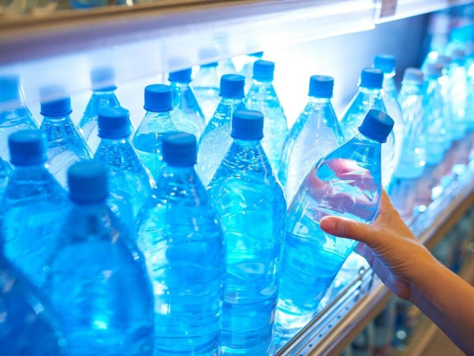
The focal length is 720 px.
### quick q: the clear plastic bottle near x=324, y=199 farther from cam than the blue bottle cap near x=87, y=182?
yes

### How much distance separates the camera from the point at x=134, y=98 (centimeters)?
94.3 centimeters or so.

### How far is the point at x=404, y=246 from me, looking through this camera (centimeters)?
79.7 centimeters or so.

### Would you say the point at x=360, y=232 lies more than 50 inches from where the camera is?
no

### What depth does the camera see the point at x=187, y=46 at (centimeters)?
Approximately 60.6 centimeters.

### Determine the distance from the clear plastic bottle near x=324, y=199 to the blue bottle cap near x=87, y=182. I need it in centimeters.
It comes to 33.1 centimeters.

